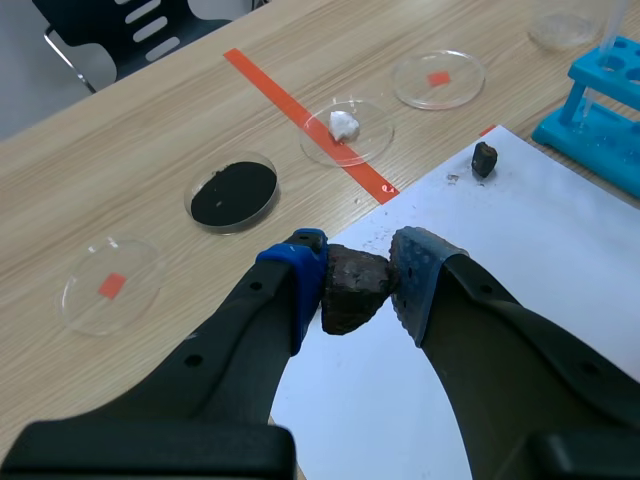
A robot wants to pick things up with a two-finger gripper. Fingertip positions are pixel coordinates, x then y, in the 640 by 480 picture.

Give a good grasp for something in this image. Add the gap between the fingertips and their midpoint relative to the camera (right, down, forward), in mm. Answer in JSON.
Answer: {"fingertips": [[320, 133], [369, 124]], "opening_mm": 47, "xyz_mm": [21, -115, 382]}

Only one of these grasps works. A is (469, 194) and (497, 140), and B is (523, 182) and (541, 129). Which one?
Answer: A

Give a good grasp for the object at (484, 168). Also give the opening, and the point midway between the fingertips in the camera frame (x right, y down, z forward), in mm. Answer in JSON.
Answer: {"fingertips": [[458, 162], [508, 170]], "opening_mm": 41, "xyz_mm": [133, -68, 327]}

